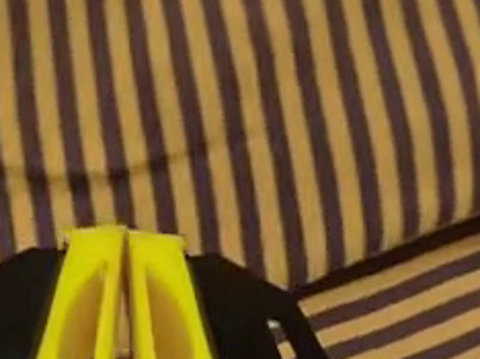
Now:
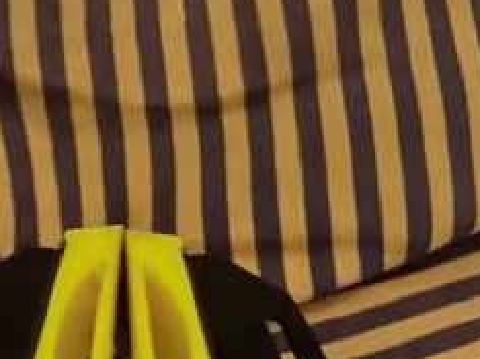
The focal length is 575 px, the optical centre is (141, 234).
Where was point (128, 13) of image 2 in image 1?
[50, 99]
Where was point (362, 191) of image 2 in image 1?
[247, 237]
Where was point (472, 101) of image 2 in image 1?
[338, 157]
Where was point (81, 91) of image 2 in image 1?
[14, 164]
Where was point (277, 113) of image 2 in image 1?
[176, 176]
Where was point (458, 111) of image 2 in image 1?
[325, 167]
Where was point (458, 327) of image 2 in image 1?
[337, 344]
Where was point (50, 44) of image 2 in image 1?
out of view
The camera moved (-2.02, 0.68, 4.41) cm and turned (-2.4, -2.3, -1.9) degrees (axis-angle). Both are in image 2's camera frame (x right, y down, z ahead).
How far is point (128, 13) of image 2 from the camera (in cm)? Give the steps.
In image 1: (50, 99)
Lens distortion: too large to triangulate
Estimated depth ≈ 17.0 cm
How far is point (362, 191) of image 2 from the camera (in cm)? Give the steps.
In image 1: (247, 237)
Lens distortion: too large to triangulate
Estimated depth ≈ 17.2 cm
